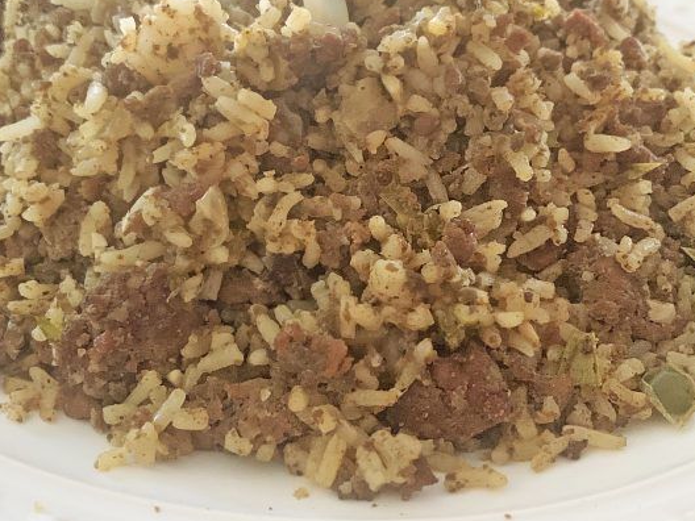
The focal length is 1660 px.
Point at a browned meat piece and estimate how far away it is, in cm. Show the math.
Pixel: (124, 330)
Opposite edges: (58, 375), (177, 296)
Apparent size = sqrt((177 - 58)^2 + (375 - 296)^2) = 143 px
Real size: about 2.6 cm
Distance from the camera = focal length * real size / apparent size = 1660 * 2.6 / 143 = 30.2 cm
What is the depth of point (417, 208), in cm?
31.5
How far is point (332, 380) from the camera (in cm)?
30.6
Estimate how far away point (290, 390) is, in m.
0.305
